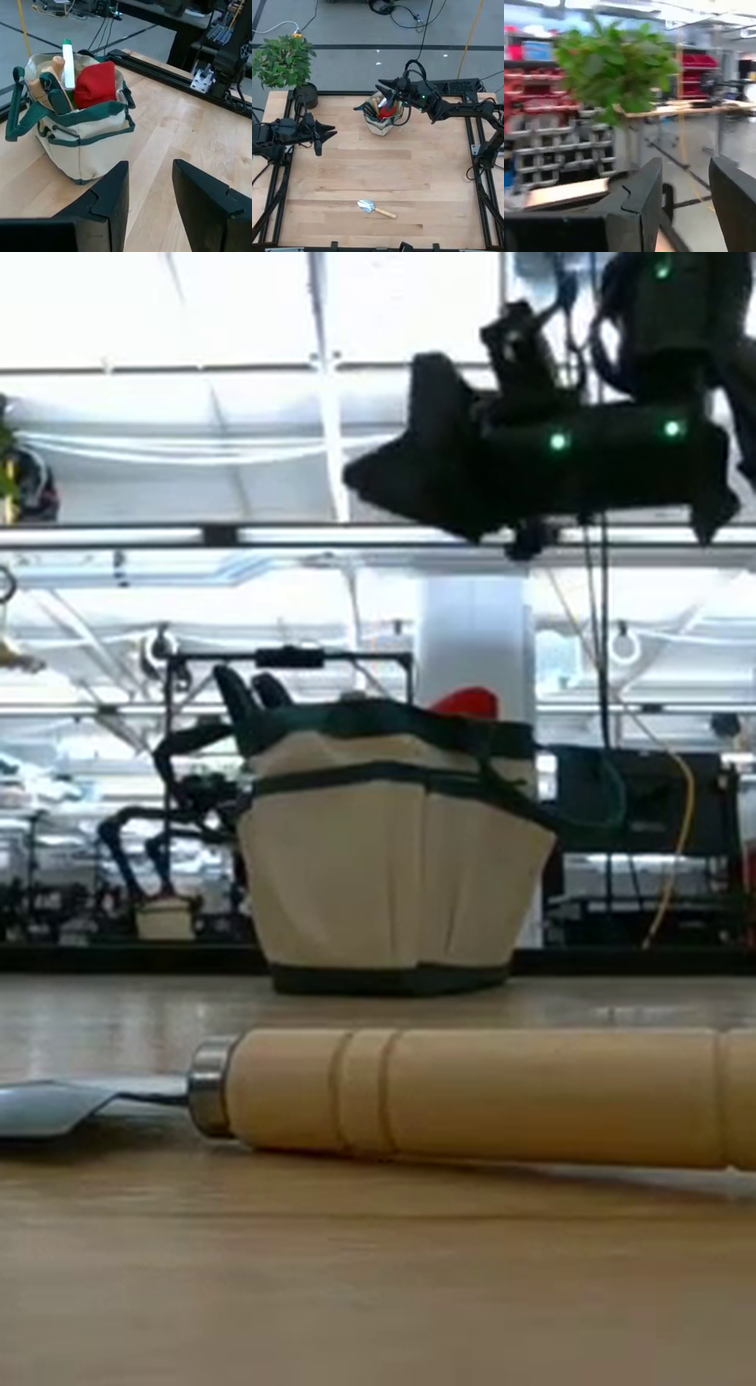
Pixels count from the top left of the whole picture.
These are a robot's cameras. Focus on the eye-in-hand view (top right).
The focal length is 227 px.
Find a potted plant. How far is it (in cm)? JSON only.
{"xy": [621, 70], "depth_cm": 36.7}
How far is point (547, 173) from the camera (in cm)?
202.6
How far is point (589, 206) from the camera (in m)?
0.548
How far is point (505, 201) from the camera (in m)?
0.540
